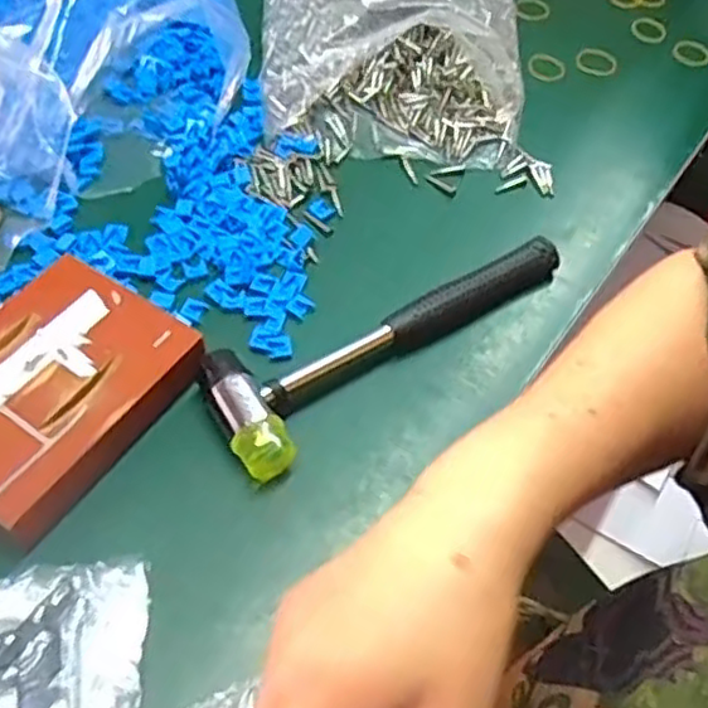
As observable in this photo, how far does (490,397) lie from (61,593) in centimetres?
25.3

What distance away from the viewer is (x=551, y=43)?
2.281ft

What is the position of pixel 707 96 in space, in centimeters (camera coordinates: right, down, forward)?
(29.4, -21.5, 66.5)

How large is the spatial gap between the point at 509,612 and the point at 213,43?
493mm

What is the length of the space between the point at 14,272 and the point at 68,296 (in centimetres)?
6.4

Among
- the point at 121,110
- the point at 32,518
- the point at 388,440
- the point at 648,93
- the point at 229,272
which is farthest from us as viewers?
the point at 648,93

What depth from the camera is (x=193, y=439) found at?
438 mm

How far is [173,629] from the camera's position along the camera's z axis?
1.242ft

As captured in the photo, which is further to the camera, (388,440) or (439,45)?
(439,45)

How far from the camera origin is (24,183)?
53.2 centimetres

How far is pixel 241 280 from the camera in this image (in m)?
0.502

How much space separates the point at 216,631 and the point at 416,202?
12.63 inches

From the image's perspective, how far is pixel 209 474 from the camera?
42.7cm

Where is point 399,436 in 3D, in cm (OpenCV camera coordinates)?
(2.6, 4.6, 45.0)

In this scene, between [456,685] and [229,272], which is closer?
[456,685]

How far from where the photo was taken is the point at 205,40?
0.622 meters

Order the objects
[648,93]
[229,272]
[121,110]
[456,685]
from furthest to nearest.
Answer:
[648,93], [121,110], [229,272], [456,685]

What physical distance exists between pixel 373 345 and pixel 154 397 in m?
0.127

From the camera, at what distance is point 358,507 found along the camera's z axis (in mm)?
424

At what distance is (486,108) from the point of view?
1.998ft

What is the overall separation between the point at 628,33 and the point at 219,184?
40.1 centimetres

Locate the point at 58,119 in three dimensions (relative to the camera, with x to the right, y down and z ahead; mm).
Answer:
(-194, -154, 530)

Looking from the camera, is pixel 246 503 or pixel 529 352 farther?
pixel 529 352
